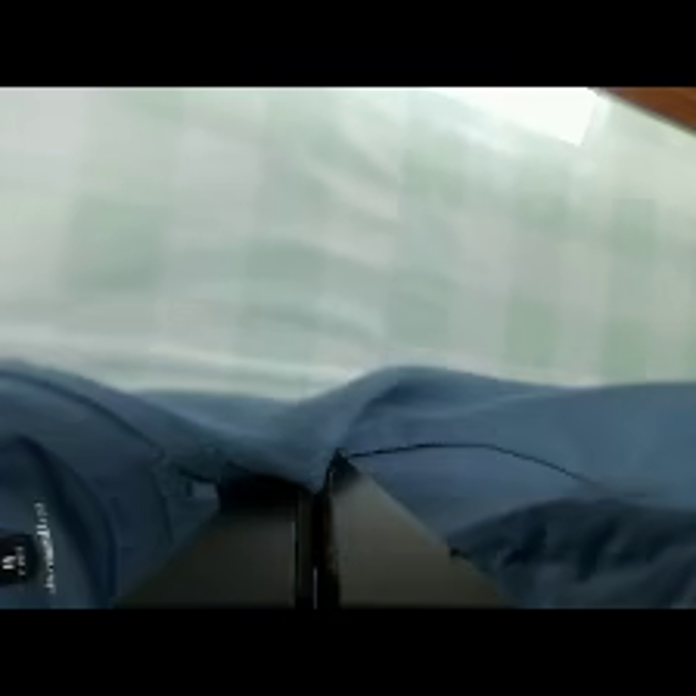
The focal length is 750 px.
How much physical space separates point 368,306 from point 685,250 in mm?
249

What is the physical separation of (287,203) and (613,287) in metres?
0.221

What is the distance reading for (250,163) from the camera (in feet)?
1.126

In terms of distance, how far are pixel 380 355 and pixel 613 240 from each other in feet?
0.609

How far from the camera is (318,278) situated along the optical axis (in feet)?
1.171

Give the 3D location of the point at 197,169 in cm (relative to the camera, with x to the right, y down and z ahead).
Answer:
(-5.6, -8.5, 33.1)

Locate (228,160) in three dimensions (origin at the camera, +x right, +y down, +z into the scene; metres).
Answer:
(-0.044, -0.091, 0.338)

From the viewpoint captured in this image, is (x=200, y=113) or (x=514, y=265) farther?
(x=514, y=265)

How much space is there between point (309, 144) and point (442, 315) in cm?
11.1

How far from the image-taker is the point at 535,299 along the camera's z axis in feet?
1.388

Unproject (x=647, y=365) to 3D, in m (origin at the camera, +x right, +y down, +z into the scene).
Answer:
(0.202, 0.003, 0.465)

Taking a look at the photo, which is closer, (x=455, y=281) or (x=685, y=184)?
(x=455, y=281)

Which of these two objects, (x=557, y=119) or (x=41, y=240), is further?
(x=557, y=119)

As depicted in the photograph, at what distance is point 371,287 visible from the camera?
371 mm

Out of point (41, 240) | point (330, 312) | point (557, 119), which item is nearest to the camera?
point (41, 240)

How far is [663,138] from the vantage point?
1.583ft

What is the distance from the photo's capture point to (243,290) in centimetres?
33.8

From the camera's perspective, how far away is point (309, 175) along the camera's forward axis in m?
0.358

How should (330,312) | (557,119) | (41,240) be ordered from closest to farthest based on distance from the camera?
1. (41,240)
2. (330,312)
3. (557,119)

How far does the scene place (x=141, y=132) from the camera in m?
0.320

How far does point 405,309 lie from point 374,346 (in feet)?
0.090

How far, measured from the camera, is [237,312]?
336 millimetres
